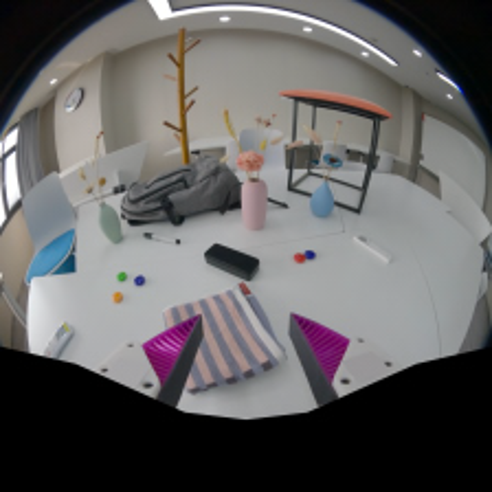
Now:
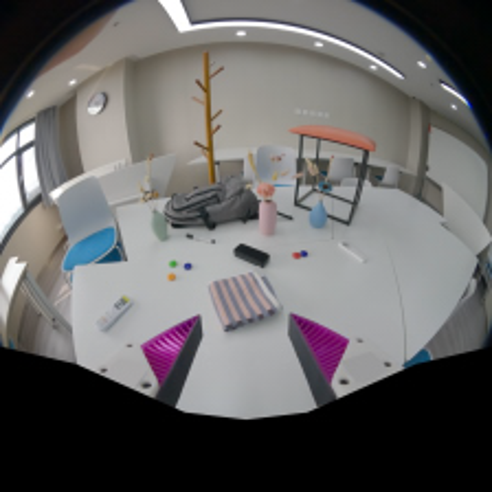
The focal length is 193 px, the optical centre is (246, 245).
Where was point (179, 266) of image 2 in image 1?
[128, 281]
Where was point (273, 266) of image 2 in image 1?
[265, 277]
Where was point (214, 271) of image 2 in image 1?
[175, 288]
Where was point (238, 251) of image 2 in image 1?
[211, 256]
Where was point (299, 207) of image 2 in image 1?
[295, 192]
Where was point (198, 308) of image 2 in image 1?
hidden
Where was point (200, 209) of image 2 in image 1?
[162, 198]
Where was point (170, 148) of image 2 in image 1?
[147, 141]
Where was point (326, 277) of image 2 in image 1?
[346, 290]
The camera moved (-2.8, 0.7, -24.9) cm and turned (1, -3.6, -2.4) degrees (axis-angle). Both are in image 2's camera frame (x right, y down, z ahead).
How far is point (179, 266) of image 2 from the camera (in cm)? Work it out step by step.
Match in image 1: (128, 281)
Lens distortion: too large to triangulate
Depth by eye ≈ 69.1 cm
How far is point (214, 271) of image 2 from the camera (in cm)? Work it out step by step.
Match in image 1: (175, 288)
Lens distortion: too large to triangulate
Depth by eye ≈ 67.1 cm
